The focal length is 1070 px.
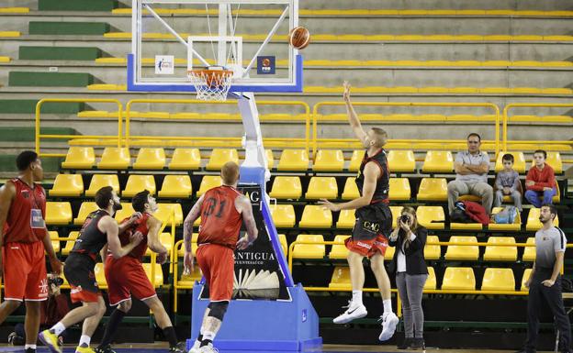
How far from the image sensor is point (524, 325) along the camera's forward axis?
1483 cm

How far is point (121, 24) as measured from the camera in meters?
21.5

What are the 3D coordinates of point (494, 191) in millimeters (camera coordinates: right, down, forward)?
(3186, 225, 16375)

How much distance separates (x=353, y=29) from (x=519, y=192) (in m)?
6.46

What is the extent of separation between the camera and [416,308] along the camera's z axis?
1420 cm

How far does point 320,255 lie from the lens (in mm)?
15383

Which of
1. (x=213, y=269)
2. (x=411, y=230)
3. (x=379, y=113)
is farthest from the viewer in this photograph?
(x=379, y=113)

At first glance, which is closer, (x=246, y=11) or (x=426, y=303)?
(x=426, y=303)

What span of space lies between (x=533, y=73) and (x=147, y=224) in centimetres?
1089

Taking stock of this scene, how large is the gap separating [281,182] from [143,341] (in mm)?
3480

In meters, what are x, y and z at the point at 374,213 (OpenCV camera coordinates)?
(0.92, 0.39, 11.27)

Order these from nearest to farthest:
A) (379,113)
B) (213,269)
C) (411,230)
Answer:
(213,269) → (411,230) → (379,113)

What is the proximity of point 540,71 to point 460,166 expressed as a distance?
16.9 feet

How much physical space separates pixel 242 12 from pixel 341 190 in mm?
5797

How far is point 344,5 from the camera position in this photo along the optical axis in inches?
866

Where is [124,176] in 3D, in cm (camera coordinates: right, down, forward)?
(-259, 0, 1711)

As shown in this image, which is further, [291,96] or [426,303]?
[291,96]

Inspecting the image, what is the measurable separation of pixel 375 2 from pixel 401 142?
14.9 feet

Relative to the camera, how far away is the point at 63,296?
47.5 ft

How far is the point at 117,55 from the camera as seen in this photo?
2111cm

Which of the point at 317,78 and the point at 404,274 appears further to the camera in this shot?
the point at 317,78

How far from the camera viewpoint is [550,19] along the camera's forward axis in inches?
838

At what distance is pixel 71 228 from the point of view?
644 inches
